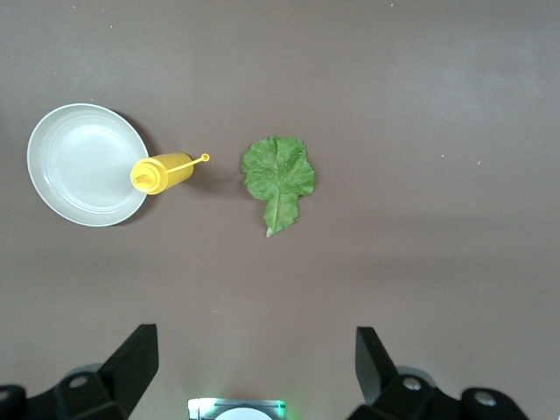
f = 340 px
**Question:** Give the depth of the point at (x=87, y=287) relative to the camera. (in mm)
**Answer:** 620mm

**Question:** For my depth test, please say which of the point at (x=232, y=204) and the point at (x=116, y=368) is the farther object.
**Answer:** The point at (x=232, y=204)

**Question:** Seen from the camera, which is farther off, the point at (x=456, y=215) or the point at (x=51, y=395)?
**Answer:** The point at (x=456, y=215)

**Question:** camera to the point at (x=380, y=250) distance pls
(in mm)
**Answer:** 604mm

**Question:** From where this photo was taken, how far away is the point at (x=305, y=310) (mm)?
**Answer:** 631mm

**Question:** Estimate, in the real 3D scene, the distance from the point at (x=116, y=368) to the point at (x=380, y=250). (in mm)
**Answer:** 542mm

